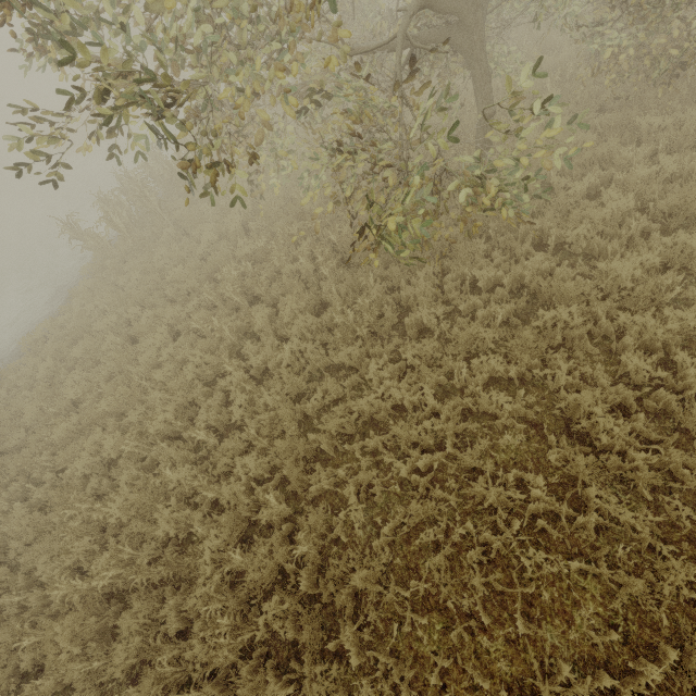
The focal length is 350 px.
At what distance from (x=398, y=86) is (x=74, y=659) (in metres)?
9.03

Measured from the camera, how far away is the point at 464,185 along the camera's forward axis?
5.03m

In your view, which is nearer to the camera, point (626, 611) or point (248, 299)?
point (626, 611)

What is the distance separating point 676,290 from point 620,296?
0.70 meters

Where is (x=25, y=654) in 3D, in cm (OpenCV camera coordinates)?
(-493, 468, 532)

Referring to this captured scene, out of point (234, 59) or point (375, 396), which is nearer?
point (234, 59)

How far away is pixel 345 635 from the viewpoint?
4238 mm

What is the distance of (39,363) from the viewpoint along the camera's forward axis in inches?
404

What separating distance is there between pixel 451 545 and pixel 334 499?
1.79 meters

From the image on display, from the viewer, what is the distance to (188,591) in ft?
17.2

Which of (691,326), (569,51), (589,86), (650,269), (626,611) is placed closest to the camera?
(626,611)

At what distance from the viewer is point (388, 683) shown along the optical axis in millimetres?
3863

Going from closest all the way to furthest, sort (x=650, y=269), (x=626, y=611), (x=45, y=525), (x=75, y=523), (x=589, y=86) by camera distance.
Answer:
(x=626, y=611) → (x=650, y=269) → (x=75, y=523) → (x=45, y=525) → (x=589, y=86)

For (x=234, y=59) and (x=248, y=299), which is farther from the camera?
(x=248, y=299)

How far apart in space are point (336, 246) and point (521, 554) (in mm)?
7001

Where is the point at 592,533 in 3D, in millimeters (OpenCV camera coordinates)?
(2701, 2051, 3850)

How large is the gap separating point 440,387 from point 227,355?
4.52 metres

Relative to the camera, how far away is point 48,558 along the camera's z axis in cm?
662

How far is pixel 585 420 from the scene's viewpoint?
4.61 meters

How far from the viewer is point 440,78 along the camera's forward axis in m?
7.61

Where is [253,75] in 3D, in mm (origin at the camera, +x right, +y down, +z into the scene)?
(-1022, -2958, 3779)

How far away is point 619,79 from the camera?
745cm
